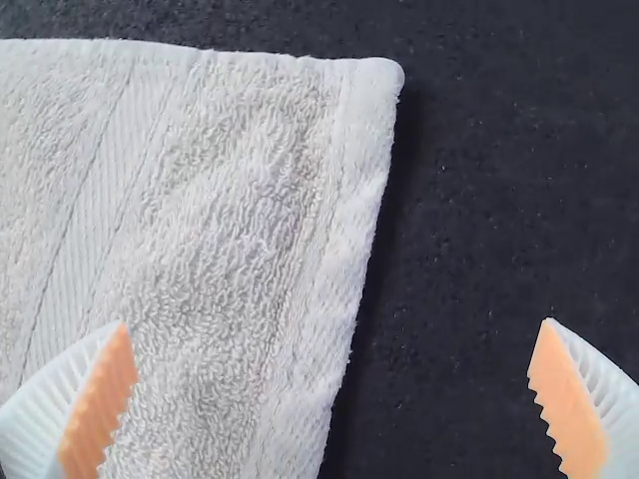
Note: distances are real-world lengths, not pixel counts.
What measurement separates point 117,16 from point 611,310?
189 mm

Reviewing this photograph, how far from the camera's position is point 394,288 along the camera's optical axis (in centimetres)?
13.8

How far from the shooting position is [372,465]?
12.6 cm

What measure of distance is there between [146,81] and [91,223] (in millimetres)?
49

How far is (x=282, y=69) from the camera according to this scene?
0.507ft

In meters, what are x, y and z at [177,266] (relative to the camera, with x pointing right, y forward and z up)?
(-0.039, 0.139, -0.004)

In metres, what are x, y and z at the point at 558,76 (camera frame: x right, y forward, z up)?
(0.073, 0.152, 0.055)

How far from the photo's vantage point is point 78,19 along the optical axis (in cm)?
17.2

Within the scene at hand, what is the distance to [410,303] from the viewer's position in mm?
136

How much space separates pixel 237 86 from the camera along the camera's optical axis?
0.154 m

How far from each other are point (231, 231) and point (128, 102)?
58 mm

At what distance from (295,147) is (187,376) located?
0.222 ft

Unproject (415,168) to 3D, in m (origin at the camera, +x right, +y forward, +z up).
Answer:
(0.024, 0.146, 0.022)

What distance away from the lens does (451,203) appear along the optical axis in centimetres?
14.3

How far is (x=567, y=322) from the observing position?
13.2 cm

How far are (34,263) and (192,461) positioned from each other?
0.247 feet

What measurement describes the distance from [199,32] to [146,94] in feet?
0.092

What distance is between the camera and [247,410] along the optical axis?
13.2 cm
